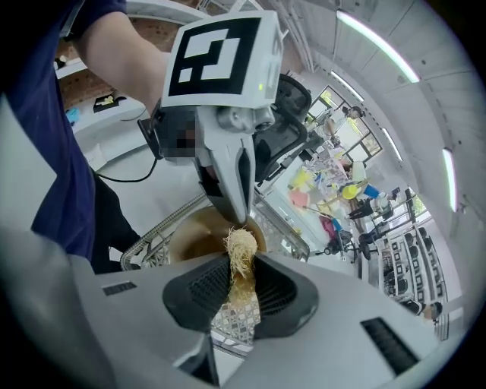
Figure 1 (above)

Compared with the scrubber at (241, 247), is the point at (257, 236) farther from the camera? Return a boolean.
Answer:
true
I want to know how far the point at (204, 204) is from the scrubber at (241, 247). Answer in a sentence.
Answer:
That's roughly 0.398 m.
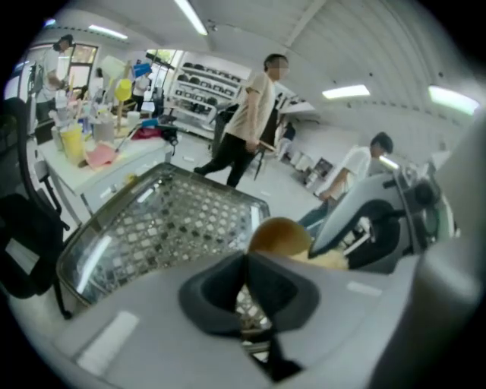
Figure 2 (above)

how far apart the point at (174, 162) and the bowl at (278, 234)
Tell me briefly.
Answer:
1.903 m or so.
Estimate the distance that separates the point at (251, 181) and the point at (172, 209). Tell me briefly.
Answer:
roughly 1.904 m
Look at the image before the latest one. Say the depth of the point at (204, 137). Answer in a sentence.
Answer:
I'd estimate 0.078 m.
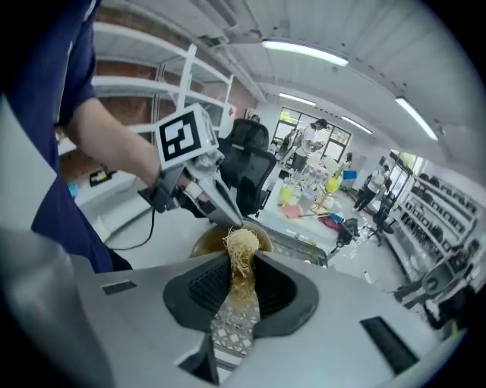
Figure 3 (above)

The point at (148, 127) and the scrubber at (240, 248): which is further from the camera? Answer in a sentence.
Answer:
The point at (148, 127) is farther.
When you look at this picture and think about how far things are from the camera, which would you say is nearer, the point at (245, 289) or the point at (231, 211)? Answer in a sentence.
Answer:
The point at (245, 289) is closest.
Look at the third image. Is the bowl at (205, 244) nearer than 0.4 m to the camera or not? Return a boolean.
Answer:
true
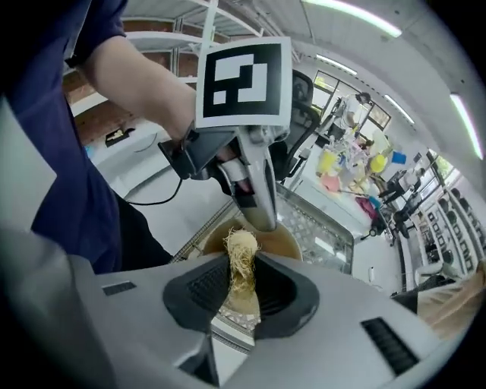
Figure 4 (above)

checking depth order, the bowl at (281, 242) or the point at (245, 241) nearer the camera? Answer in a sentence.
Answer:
The nearer one is the point at (245, 241).
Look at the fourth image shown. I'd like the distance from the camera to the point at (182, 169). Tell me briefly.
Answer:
About 0.133 m.
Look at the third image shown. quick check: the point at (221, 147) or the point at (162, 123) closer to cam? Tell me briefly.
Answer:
Looks like the point at (162, 123).
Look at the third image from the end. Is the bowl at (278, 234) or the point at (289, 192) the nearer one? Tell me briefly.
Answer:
the bowl at (278, 234)
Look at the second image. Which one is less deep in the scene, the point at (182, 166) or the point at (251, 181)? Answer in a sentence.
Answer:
It's the point at (182, 166).
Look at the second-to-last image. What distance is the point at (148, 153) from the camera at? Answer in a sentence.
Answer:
That's 0.136 m.
